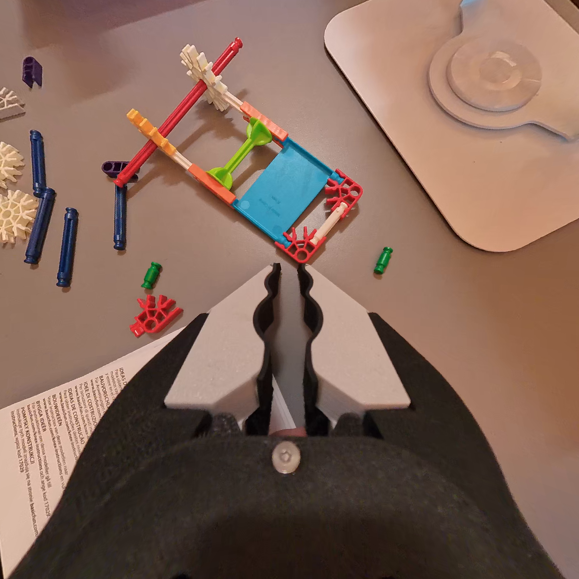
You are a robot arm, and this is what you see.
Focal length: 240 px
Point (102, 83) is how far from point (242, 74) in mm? A straight line from point (242, 74) to point (102, 83) would be 113mm long.
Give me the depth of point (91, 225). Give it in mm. The distance between the lens and point (91, 225) is 169mm.
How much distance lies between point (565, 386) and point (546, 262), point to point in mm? Point (546, 262) lies at a distance from point (565, 386) of about 73mm.
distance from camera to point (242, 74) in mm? In camera coordinates, point (242, 74) has a depth of 192mm.
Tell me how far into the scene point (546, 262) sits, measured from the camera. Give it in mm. The distance from the camera to point (546, 262) is 151mm.
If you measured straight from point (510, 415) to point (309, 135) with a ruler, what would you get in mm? The Euclidean distance from point (510, 415) to point (309, 135) measures 216mm.
